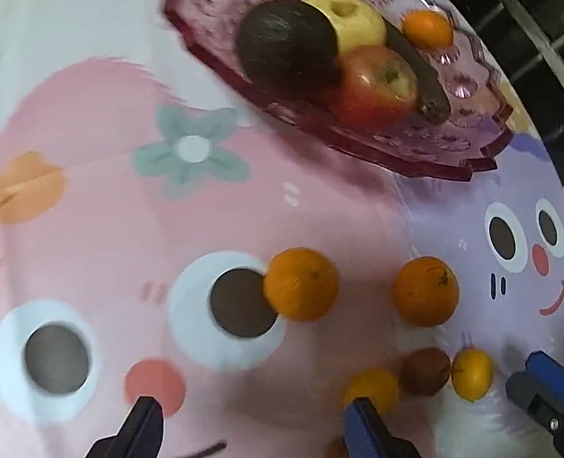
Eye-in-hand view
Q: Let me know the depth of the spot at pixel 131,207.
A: 8.2 inches
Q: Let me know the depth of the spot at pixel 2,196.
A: 7.3 inches
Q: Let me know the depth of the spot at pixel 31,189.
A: 7.6 inches
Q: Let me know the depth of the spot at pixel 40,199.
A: 7.6 inches
